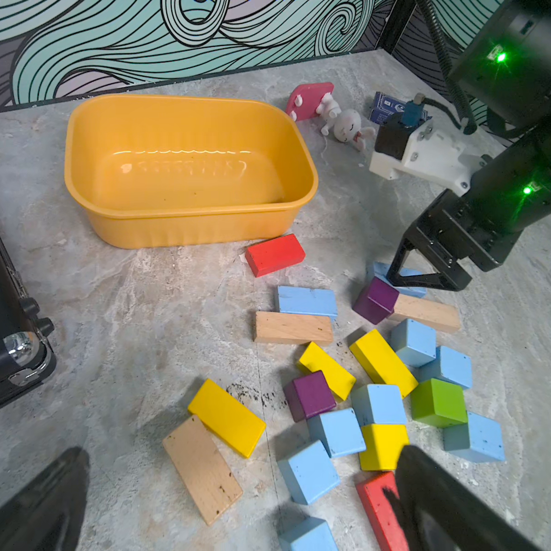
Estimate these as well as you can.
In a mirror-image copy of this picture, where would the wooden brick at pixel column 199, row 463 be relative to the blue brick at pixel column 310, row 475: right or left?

Right

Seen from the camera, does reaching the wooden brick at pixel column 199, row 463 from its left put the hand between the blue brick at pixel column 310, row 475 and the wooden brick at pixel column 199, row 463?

No

